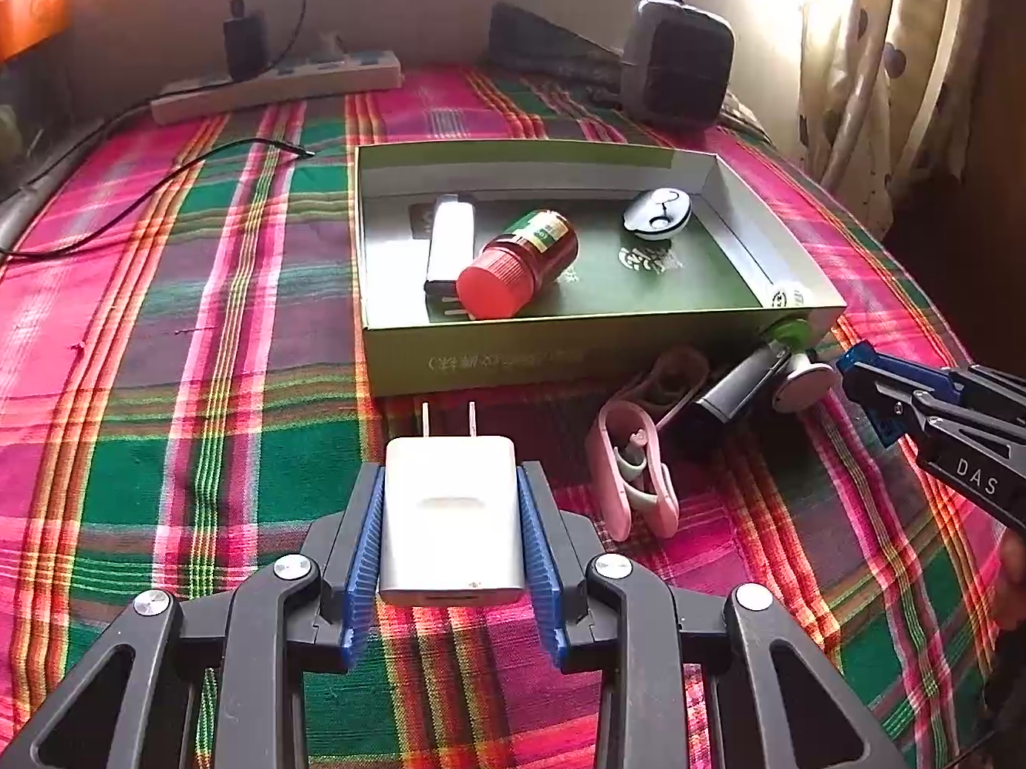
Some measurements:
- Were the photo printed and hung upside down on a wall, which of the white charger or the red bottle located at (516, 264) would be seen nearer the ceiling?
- The white charger
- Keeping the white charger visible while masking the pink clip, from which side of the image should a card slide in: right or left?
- Right
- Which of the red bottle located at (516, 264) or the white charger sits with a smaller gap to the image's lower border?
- The white charger
